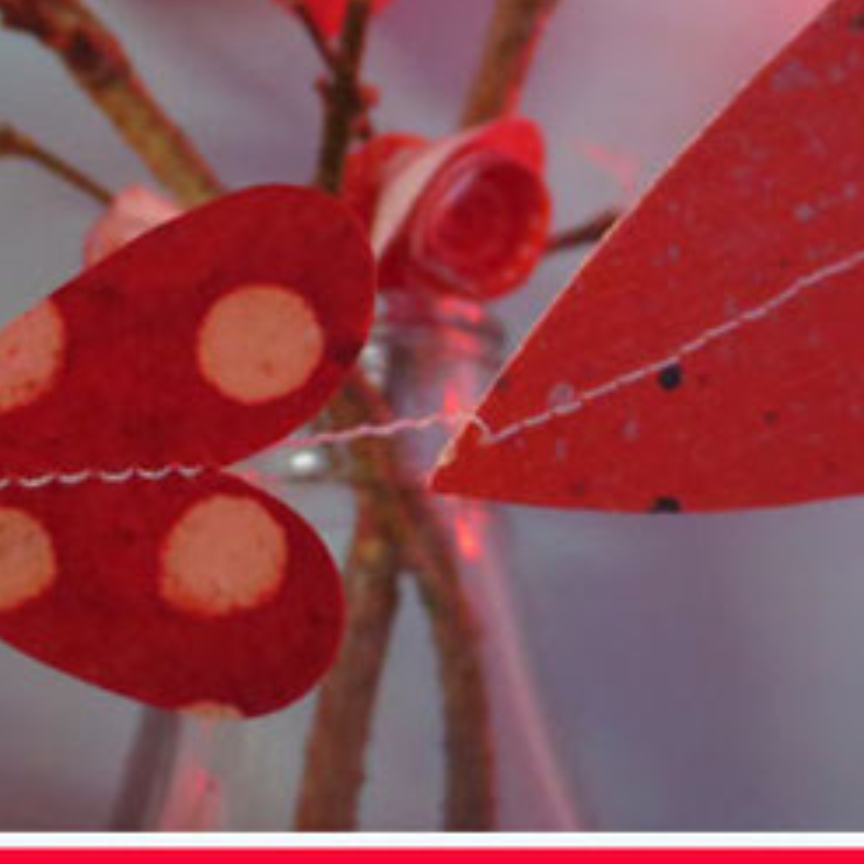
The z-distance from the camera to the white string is 23.0cm.
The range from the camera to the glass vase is 26.9cm.
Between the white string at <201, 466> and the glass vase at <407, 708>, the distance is 5.6cm.
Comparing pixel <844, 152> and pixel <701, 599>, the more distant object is pixel <701, 599>.
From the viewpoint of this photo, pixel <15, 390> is 22.7cm away.
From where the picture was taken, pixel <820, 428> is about 23.9cm away.
